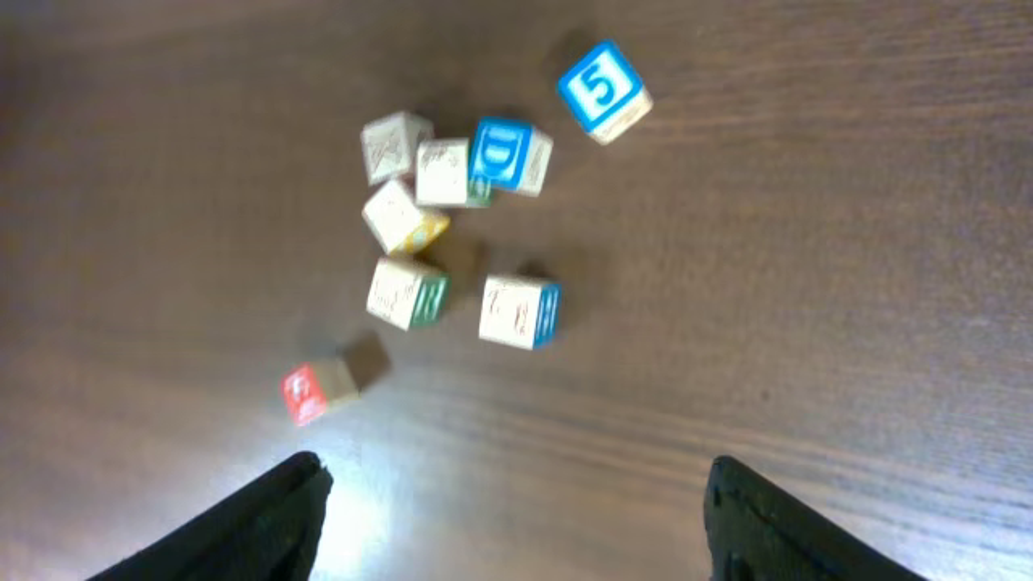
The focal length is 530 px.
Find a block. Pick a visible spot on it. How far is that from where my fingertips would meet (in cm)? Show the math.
Where the fingertips would meet: pixel (510, 481), depth: about 9.5 cm
Block: pixel (604, 94), depth: about 23.9 cm
Ahead = object depth - fingertip depth = 23.9 - 9.5 = 14.4 cm
Right of the fingertips: about 4.3 cm
Down from the fingertips: about -12.4 cm
Total distance = sqrt(ahead^2 + right^2 + down^2) = sqrt(14.4^2 + 4.3^2 + (-12.4)^2) = 19.5 cm
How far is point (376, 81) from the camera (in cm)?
32.6
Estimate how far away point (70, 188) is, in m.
0.463
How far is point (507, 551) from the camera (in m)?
0.308
